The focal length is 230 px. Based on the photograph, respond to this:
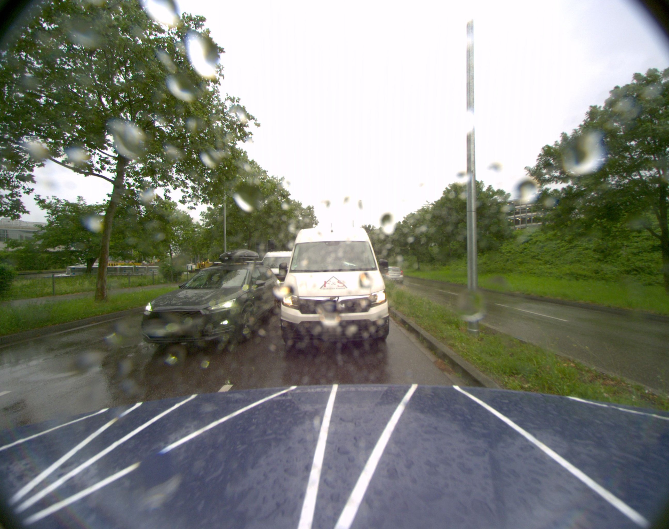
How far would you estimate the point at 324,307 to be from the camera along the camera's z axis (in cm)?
381

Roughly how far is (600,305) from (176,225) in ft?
66.0

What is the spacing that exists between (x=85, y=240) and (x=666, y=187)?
128 ft

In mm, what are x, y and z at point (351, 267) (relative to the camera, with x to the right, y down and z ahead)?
(345, 18, 5250)

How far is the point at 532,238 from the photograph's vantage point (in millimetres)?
27449

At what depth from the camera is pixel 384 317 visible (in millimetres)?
4013

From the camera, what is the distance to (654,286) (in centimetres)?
1205

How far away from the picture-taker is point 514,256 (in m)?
26.8

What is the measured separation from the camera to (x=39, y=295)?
1379cm

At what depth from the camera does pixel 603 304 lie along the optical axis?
8976 mm

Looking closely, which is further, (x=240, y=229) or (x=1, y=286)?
(x=240, y=229)

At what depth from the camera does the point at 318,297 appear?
12.8 feet

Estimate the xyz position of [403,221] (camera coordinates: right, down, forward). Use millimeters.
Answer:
(11727, -7963, 40739)

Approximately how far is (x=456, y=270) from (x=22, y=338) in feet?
115

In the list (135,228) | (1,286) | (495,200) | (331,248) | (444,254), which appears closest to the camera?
(331,248)

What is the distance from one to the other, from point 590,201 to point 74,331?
19303 mm

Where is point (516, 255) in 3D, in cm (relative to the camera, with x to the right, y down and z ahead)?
(2068, -132, 2688)

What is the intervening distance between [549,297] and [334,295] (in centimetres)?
1227

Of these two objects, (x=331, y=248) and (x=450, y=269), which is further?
(x=450, y=269)

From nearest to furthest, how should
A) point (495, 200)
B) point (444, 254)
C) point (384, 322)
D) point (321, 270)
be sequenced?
point (384, 322), point (321, 270), point (495, 200), point (444, 254)

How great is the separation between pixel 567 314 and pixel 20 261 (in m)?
39.6

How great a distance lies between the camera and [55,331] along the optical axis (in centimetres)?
623

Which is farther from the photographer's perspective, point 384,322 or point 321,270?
point 321,270
